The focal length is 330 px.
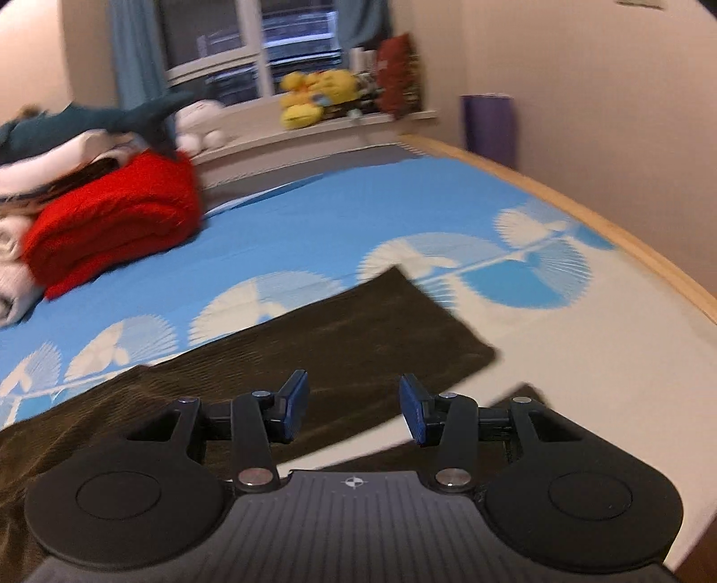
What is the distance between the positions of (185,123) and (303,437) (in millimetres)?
1263

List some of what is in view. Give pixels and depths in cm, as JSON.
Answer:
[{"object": "pants", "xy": [359, 332], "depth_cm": 44.0}]

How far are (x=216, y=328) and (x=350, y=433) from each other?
287 millimetres

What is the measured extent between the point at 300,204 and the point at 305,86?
749 mm

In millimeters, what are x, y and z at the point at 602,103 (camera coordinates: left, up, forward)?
(-739, 592, 658)

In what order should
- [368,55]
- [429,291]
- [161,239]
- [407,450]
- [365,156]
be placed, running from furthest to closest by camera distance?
[368,55]
[365,156]
[161,239]
[429,291]
[407,450]

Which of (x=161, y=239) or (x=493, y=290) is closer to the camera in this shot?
(x=493, y=290)

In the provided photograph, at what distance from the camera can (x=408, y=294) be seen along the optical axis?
0.483 m

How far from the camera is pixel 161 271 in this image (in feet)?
2.267

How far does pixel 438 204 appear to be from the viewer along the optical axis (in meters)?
0.736

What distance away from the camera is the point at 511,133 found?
106.8 cm

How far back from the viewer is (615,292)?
41.8 centimetres

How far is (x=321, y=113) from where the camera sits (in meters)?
1.188

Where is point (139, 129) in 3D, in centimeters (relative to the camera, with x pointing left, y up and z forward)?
(62.2, 49.5, 71.9)

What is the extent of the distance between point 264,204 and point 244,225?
13.7 cm

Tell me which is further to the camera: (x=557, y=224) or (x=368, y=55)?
(x=368, y=55)

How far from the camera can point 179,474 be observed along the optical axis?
5.3cm

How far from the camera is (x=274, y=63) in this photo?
1627 mm
